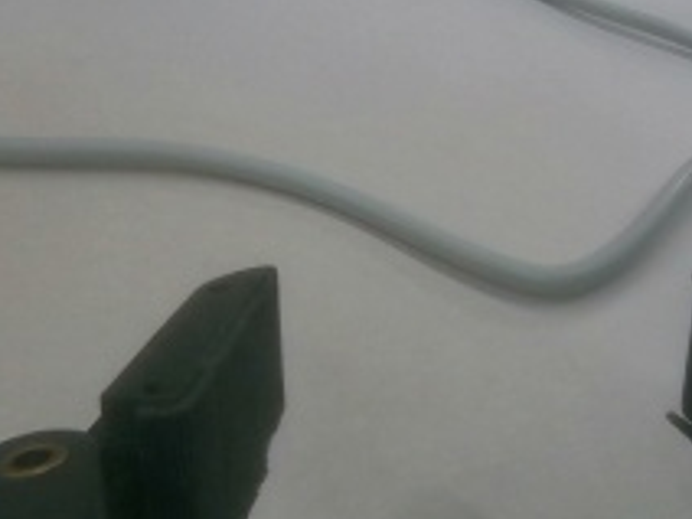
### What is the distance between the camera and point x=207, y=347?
Approximately 3.2 in.

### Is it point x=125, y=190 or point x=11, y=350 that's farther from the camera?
Point x=125, y=190.

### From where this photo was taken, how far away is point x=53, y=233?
Approximately 7.4 in.

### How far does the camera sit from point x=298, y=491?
Approximately 5.4 in.

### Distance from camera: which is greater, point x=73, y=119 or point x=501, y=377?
Point x=73, y=119.

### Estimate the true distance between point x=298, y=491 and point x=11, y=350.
Approximately 2.8 in.

